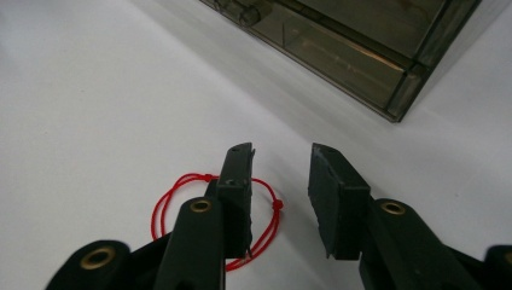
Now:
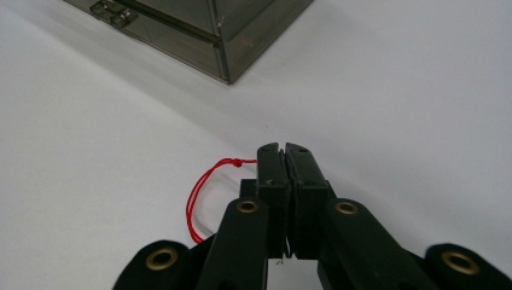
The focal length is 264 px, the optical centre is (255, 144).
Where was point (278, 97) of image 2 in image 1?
[467, 151]
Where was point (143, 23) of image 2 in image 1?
[283, 24]
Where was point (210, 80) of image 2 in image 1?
[364, 110]
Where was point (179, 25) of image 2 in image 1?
[349, 37]
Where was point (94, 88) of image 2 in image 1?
[212, 100]
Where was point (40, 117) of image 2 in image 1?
[150, 130]
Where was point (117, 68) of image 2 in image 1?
[239, 76]
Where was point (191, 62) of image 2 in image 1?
[340, 82]
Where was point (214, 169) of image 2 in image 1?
hidden
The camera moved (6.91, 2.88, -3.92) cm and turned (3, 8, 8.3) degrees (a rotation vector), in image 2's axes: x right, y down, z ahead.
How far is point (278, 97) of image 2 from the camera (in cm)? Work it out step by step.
In image 1: (467, 151)
Lens distortion: small
Without the rotation = (467, 151) rotated by (-3, -8, -8.3) degrees = (412, 138)
Shift in x = 412 - 278 = 134 px
Pixels from centre = 412 - 255 = 157 px
Depth = (focal length × move right - pixels from centre × move ahead) / shift = (264 × 6.91 - 157 × (-3.92)) / 134 = (1824.24 - (-615.44)) / 134 = 2439.68 / 134 = 18.2 cm
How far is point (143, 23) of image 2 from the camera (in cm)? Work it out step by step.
In image 1: (283, 24)
Lens distortion: small
Without the rotation = (283, 24) rotated by (-3, -8, -8.3) degrees = (230, 40)
Shift in x = 230 - 143 = 87 px
Pixels from centre = 230 - 255 = -25 px
Depth = (focal length × move right - pixels from centre × move ahead) / shift = (264 × 6.91 - (-25) × (-3.92)) / 87 = (1824.24 - 98) / 87 = 1726.24 / 87 = 19.8 cm
